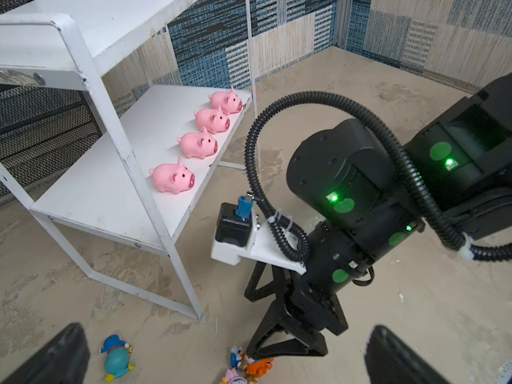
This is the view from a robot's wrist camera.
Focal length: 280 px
(1) If you cut the photo in half but wanted to keep the blue figurine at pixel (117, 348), which half would you keep, right or left?
Solution: Left.
(2) In an image editor, if I drag the gripper horizontally until it overlaps the blue figurine, which direction, left or right, do I drag?
Solution: Left.
(3) Treating the picture as a map oriented with north at the top, which is further south: the shiny pink plastic pig at pixel (173, 178) or the blue figurine?
Solution: The blue figurine.
